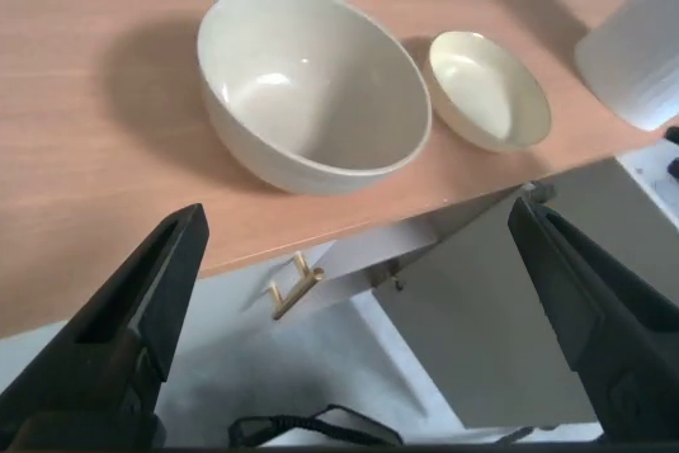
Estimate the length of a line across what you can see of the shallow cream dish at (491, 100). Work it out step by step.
Actual size ≈ 13.9 cm
Edge pixels: (432, 41), (535, 144)
Size in the image = √((535 - 432)² + (144 - 41)²) = 146 px
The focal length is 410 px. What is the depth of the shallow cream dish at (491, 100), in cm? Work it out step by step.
Distance from the camera = focal length · actual size / size in the image = 410 · 13.9 / 146 = 39.0 cm
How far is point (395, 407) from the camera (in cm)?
104.4
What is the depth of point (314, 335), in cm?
103.2
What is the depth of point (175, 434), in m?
0.841
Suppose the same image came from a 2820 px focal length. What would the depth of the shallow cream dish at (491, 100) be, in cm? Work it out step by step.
Distance from the camera = focal length · actual size / size in the image = 2820 · 13.9 / 146 = 268.5 cm
